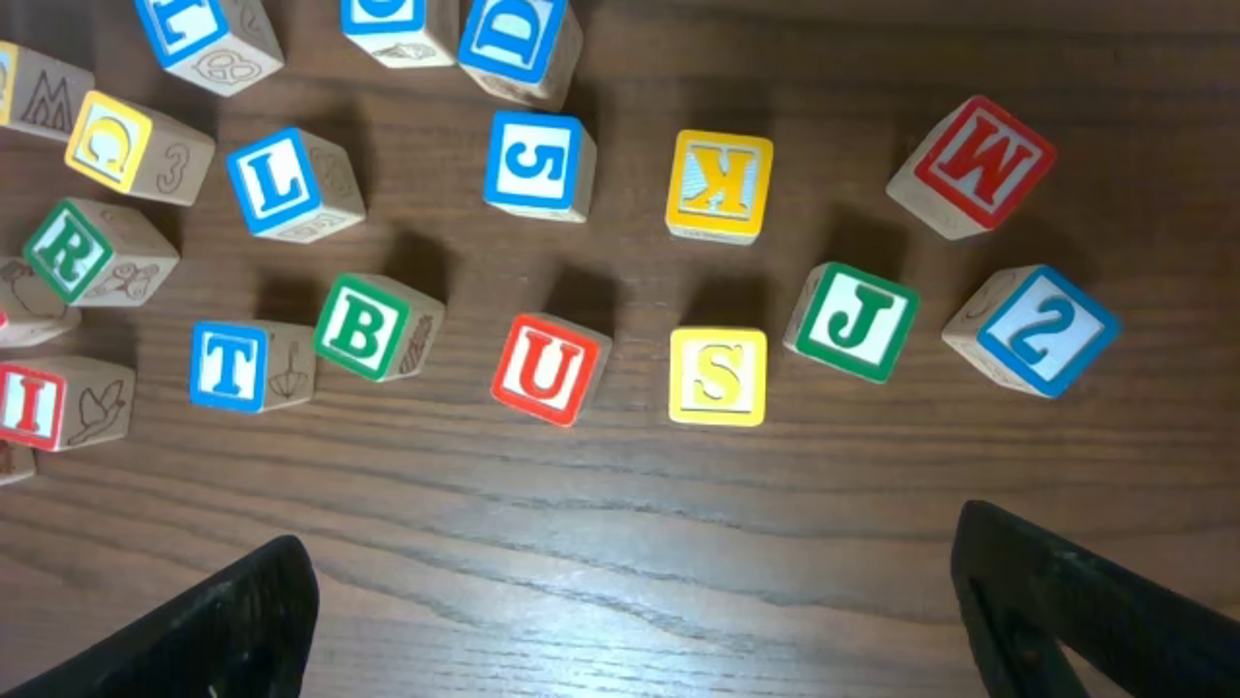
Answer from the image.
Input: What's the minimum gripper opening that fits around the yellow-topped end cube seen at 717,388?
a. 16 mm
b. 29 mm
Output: b. 29 mm
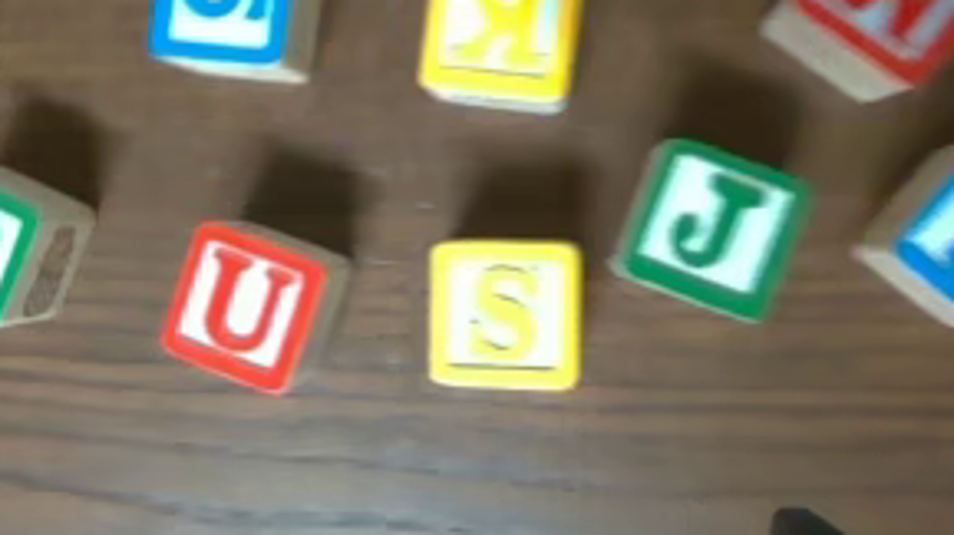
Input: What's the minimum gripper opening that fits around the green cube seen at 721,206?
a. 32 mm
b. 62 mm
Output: a. 32 mm
